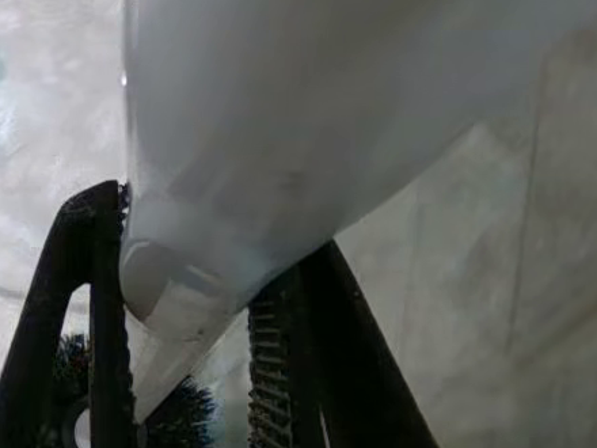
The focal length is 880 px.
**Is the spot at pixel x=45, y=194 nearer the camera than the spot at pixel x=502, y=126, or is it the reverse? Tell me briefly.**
The nearer one is the spot at pixel x=45, y=194.

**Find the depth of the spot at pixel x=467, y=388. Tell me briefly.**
Roughly 26.8 inches.

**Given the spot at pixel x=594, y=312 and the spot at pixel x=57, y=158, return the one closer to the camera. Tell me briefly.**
The nearer one is the spot at pixel x=57, y=158.

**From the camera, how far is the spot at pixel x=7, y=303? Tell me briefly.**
The camera is 22.9 inches from the spot at pixel x=7, y=303.

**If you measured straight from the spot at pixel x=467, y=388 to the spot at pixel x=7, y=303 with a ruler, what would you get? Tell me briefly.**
I'd say 13.4 inches.

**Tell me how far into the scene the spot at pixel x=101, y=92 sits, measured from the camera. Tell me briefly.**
Roughly 24.7 inches.

